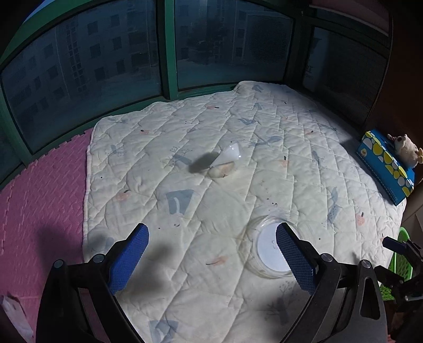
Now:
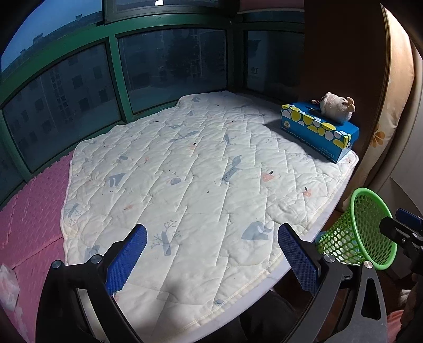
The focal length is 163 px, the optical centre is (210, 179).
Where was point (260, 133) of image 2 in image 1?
[342, 156]
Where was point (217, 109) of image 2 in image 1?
[286, 108]
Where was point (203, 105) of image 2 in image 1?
[268, 99]
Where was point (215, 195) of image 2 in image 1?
[325, 243]
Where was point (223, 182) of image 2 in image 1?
[329, 225]
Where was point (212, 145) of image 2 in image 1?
[305, 164]
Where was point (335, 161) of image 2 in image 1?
[396, 204]
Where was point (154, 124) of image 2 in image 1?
[214, 111]
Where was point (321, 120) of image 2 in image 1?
[397, 163]
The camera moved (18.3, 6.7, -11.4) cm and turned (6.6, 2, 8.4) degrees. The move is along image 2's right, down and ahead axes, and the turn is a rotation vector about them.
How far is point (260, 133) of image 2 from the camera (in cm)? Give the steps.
Match in image 1: (342, 156)
Lens distortion: too large to triangulate
Estimated depth ≈ 46.8 cm
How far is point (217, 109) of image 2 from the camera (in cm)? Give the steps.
Match in image 1: (286, 108)
Lens distortion: too large to triangulate
Estimated depth ≈ 62.6 cm
